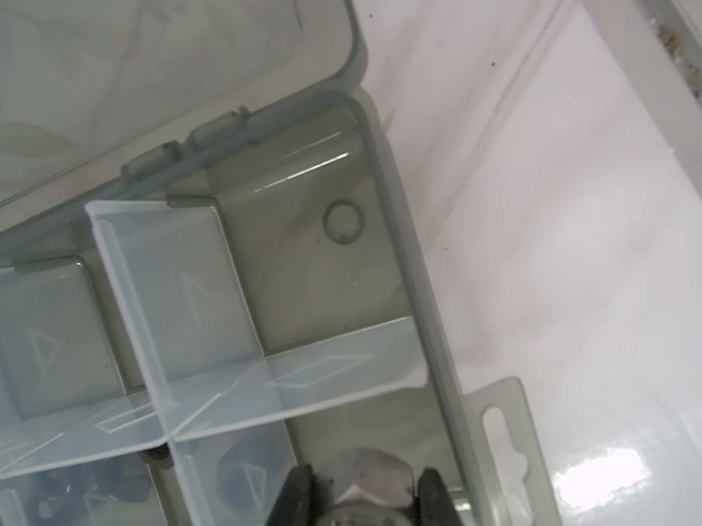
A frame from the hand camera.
Operator: How far does the camera sit from the silver nut located at (x=364, y=507)?
a: 5 centimeters
b: 3 centimeters
c: 8 centimeters
d: 14 centimeters
Robot: c: 8 centimeters
Operator: Quick one: depth of the box lid located at (x=46, y=44)?
a: 11 centimeters
b: 18 centimeters
Robot: b: 18 centimeters
Operator: Let me know the depth of point (x=182, y=205).
a: 14 centimeters
b: 22 centimeters
Robot: a: 14 centimeters
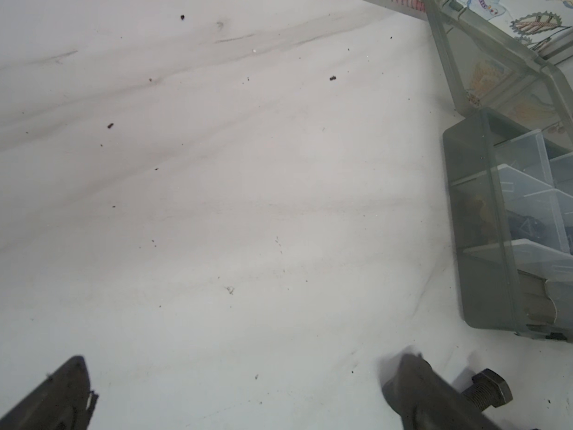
Operator: How far does the camera sit from point (x=227, y=385)?
a: 19 centimeters
b: 88 centimeters
c: 189 centimeters
d: 41 centimeters
Robot: a: 19 centimeters
Operator: Quick one: depth of the black screw located at (x=486, y=392)?
a: 14 centimeters
b: 53 centimeters
c: 28 centimeters
Robot: c: 28 centimeters
Operator: Let me know the depth of point (x=456, y=125).
a: 20 centimeters
b: 35 centimeters
Robot: b: 35 centimeters
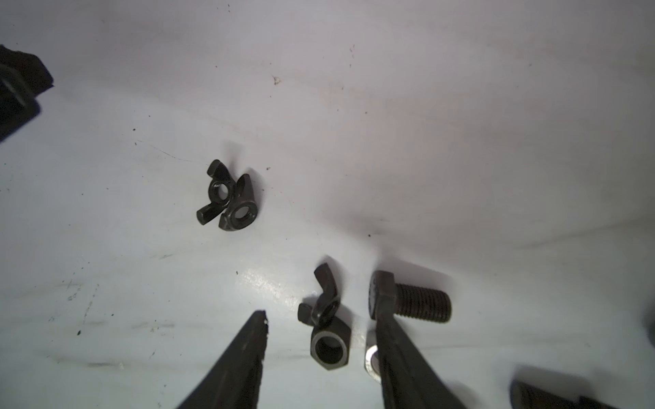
Operator: How far does the camera sit from the black winged nut located at (x=326, y=290)?
a: 23 centimeters
b: 14 centimeters
Robot: b: 14 centimeters
Operator: Quick one: depth of the black hex nut located at (x=331, y=348)?
a: 7 centimeters
b: 14 centimeters
c: 31 centimeters
Robot: b: 14 centimeters
Operator: Let me know the depth of point (x=219, y=67).
a: 16 centimeters
b: 30 centimeters
c: 59 centimeters
d: 114 centimeters
Robot: a: 16 centimeters
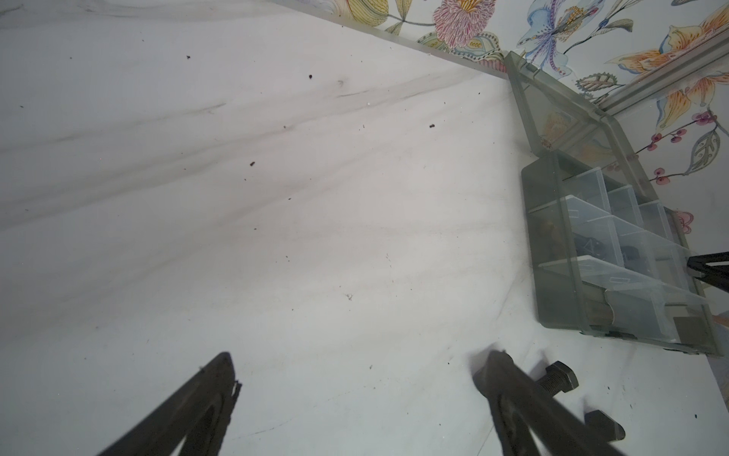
Operator: How far does the camera sit from the black screw located at (x=558, y=379)?
a: 115 centimeters
b: 53 centimeters
c: 11 centimeters
d: 25 centimeters
Robot: d: 25 centimeters
Operator: Quick one: depth of the table located at (x=275, y=236)?
a: 20 centimeters
b: 39 centimeters
c: 10 centimeters
Robot: a: 20 centimeters
Operator: Let me know the depth of point (x=403, y=276).
a: 23 centimeters
b: 44 centimeters
Robot: a: 23 centimeters
